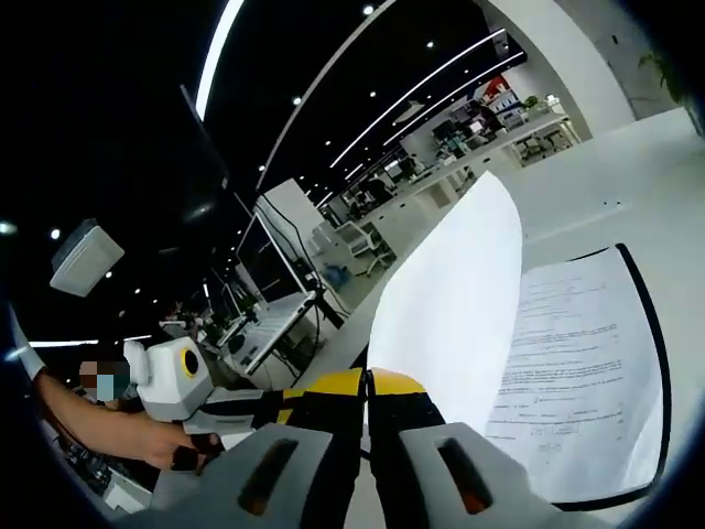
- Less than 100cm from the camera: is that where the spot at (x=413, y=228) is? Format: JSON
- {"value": false}
